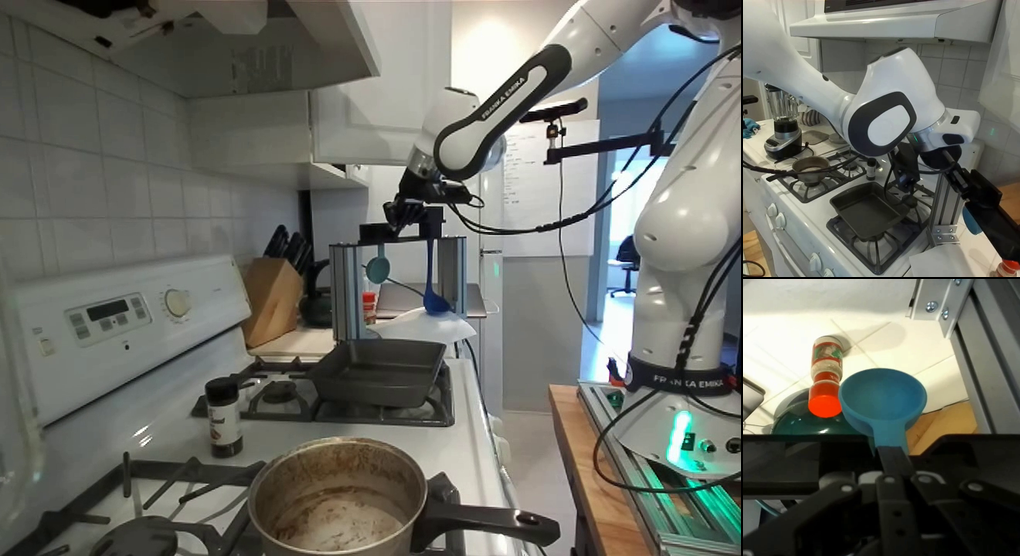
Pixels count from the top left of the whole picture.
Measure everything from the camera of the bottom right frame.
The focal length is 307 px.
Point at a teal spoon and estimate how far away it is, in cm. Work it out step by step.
Pixel: (882, 393)
Edge pixels: (839, 391), (916, 420)
Size in the image = sqrt((916 - 839)^2 + (420 - 391)^2) = 82 px
Real size: about 5.9 cm
Depth = focal length * real size / size in the image = 307 * 5.9 / 82 = 22.1 cm
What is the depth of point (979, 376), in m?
0.269
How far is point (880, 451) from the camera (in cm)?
15.9
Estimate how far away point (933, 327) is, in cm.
41.6
